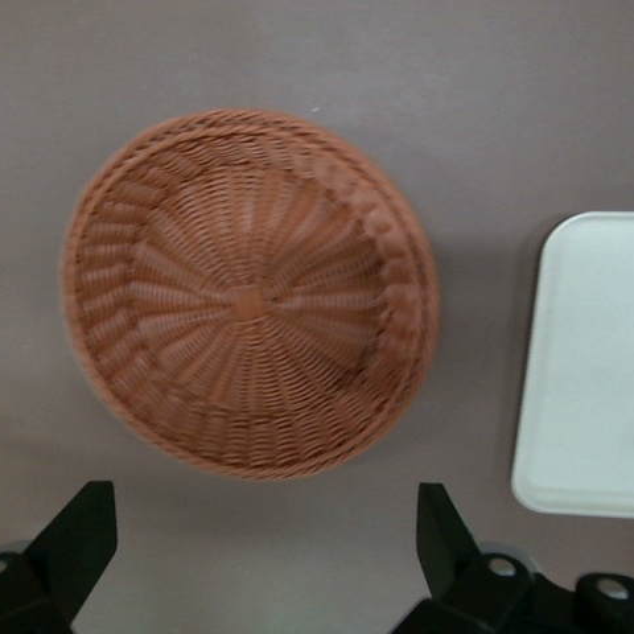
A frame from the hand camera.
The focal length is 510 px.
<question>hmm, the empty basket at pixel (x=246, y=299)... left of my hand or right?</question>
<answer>Left.</answer>
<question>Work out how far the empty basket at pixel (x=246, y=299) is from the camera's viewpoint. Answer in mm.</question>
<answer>432 millimetres.</answer>
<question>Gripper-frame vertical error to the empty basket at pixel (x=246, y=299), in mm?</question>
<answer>28 millimetres up.</answer>
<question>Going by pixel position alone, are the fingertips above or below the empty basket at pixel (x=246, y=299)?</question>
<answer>Below.</answer>
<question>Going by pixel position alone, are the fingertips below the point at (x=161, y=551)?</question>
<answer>No.</answer>
